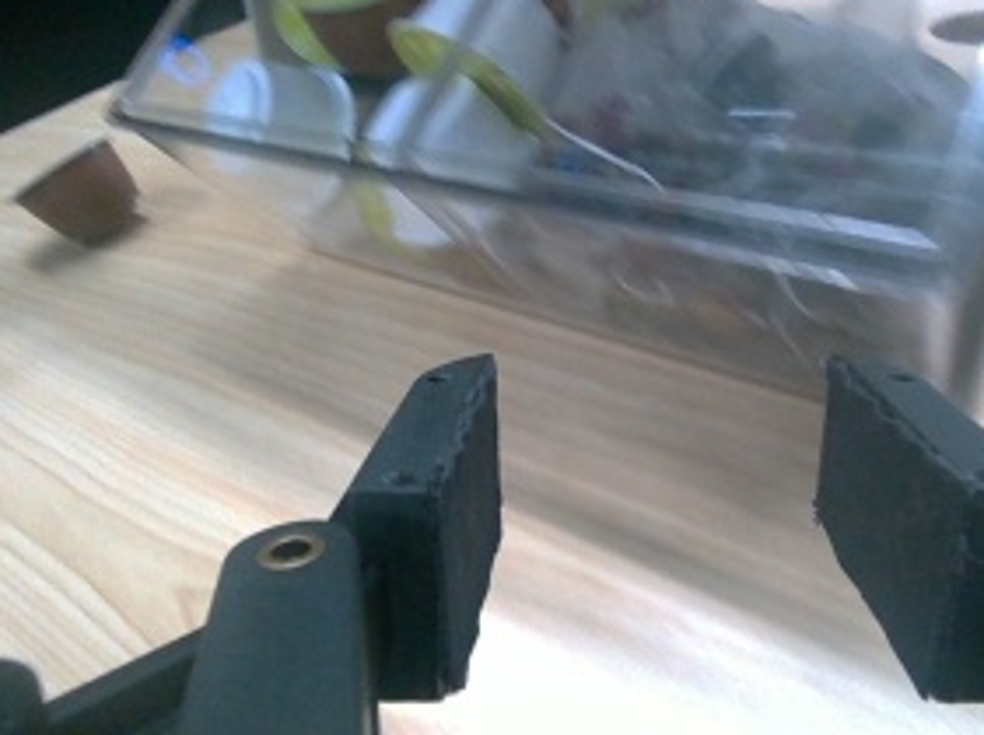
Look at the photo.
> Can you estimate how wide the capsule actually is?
1.6 in
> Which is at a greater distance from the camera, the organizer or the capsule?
the capsule
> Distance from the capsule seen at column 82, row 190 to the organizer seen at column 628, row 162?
11.5 in
